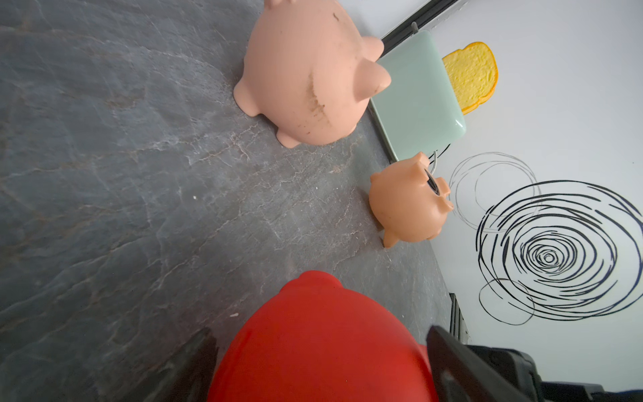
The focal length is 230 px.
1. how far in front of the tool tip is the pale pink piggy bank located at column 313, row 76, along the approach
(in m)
0.121 meters
